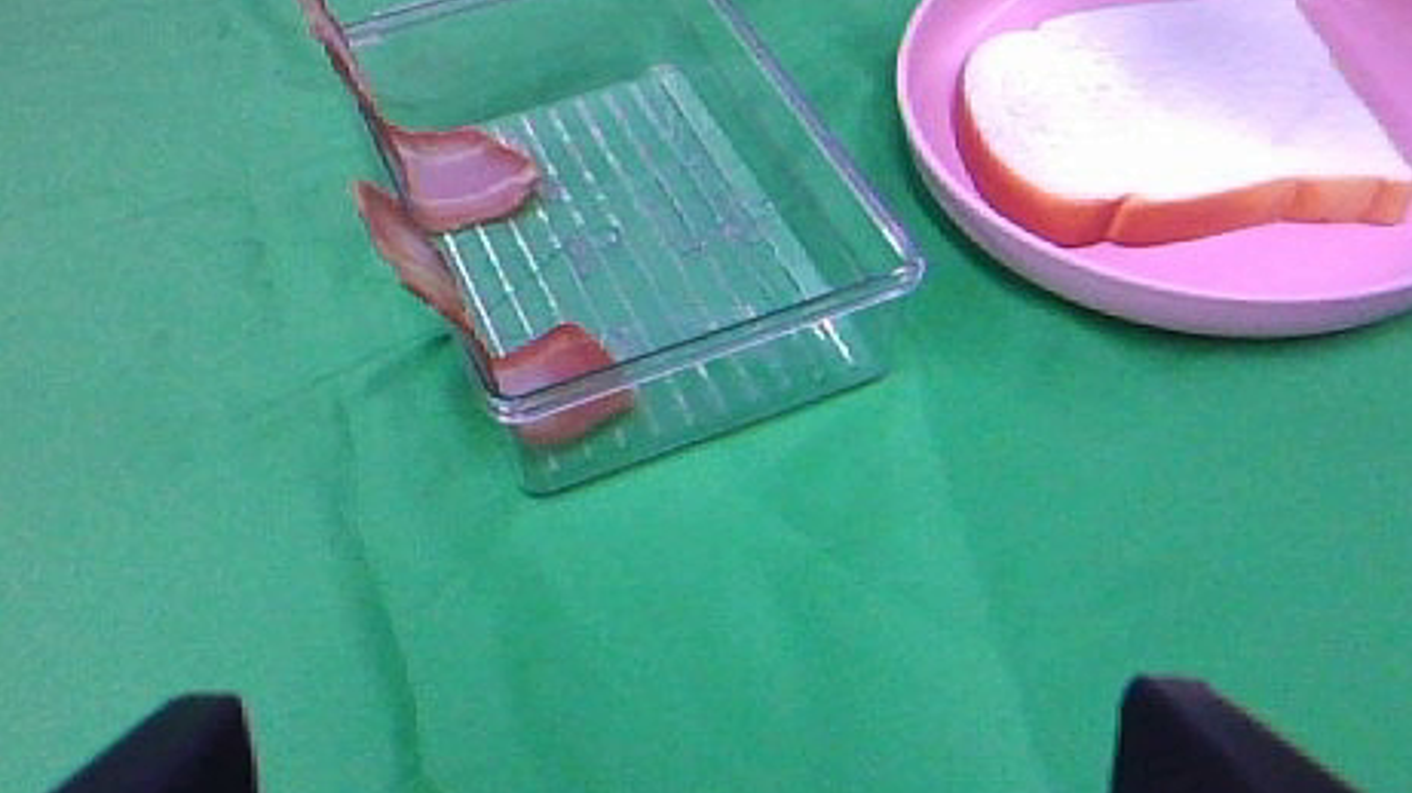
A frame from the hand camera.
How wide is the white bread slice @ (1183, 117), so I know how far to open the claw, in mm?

132

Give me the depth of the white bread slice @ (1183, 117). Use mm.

505

